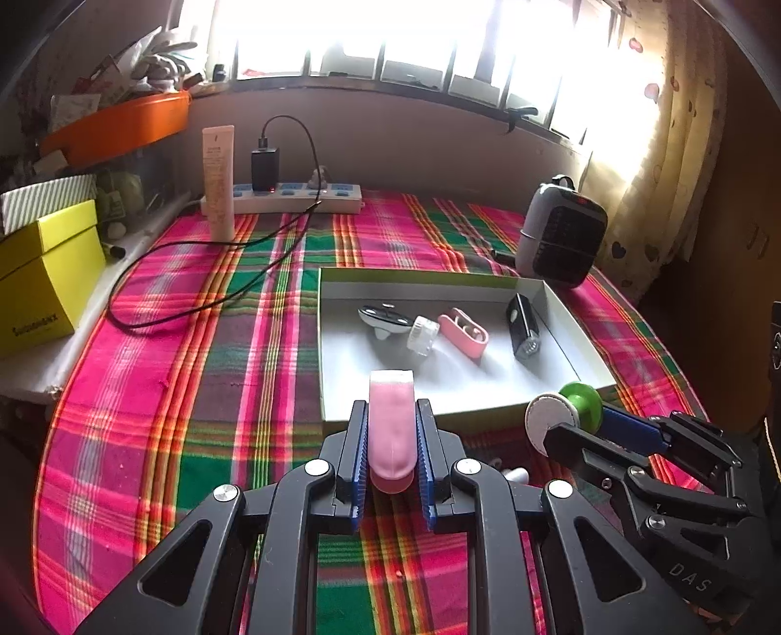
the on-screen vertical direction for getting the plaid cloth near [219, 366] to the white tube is up
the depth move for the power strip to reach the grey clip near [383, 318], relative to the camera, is closer
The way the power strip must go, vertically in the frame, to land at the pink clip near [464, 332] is down.
